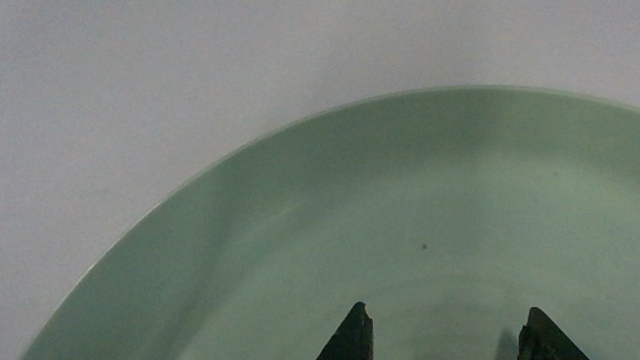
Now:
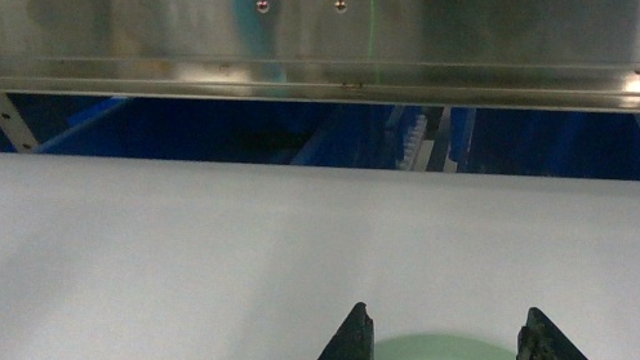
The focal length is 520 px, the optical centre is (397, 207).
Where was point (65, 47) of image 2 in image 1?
out of view
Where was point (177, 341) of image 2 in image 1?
[1, 113]
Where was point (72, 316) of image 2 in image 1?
out of view
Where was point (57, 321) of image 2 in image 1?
out of view
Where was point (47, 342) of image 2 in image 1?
out of view
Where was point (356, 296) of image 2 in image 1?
[329, 28]
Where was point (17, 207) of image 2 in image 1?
out of view
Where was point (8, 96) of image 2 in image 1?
out of view
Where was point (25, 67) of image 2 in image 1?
out of view
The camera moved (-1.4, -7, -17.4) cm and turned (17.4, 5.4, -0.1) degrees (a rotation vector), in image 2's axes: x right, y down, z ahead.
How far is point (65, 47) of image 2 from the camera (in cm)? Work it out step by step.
Match in image 1: out of view, so can't triangulate
Depth ≈ 41.3 cm
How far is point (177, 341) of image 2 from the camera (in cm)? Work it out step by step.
Match in image 1: (1, 113)
Lens distortion: small
Without the rotation = (1, 113) rotated by (-17.4, -5.4, 0.1) degrees = (-78, 270)
Shift in x = -78 - 177 = -255 px
Pixels from centre = -78 - 397 = -475 px
Depth = (focal length · move right - pixels from centre · move ahead) / shift = (520 · (-1.4) - (-475) · (-17.4)) / (-255) = (-728 - 8265) / (-255) = -8993 / (-255) = 35.3 cm
